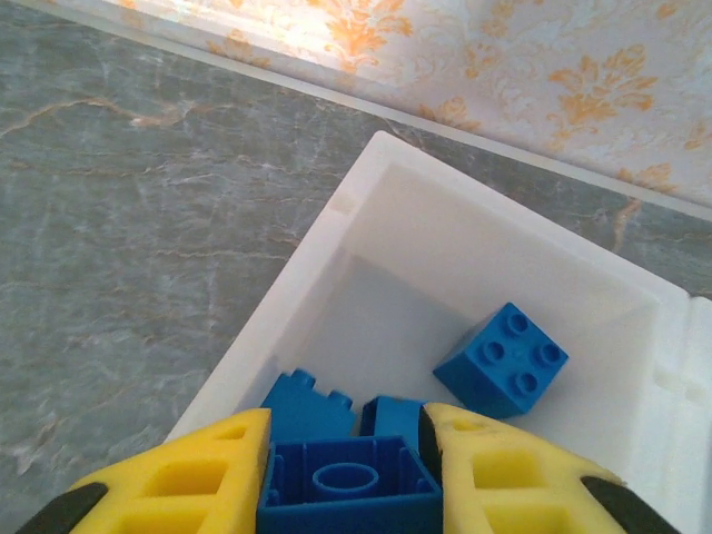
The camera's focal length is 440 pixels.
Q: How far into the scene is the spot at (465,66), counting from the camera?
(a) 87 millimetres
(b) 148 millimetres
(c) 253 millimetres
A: (c)
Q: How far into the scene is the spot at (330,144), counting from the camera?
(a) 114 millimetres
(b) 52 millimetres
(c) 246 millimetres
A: (c)
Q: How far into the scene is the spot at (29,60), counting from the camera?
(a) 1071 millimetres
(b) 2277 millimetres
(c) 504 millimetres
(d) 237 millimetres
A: (d)
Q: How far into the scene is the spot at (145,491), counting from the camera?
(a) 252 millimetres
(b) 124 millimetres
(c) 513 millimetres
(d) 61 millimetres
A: (d)
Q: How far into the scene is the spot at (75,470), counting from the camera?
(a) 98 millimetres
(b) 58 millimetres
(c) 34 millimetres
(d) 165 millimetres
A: (d)
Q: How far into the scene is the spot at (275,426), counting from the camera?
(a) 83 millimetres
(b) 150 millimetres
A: (a)
